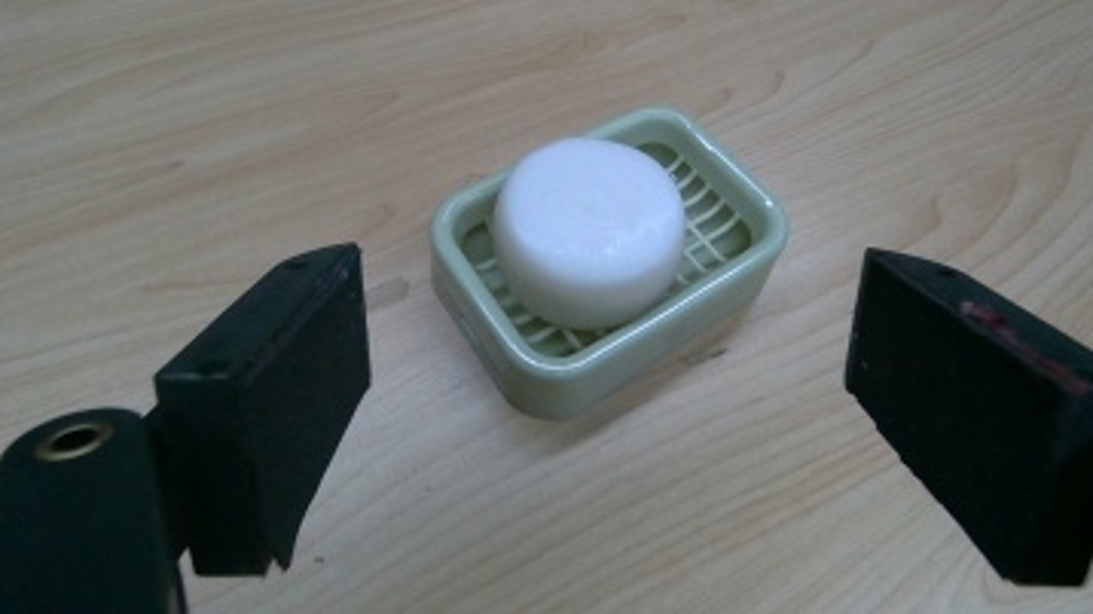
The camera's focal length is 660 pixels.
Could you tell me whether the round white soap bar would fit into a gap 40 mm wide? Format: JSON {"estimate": false}
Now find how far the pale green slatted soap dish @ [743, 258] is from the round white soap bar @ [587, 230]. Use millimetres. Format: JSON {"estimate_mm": 63}
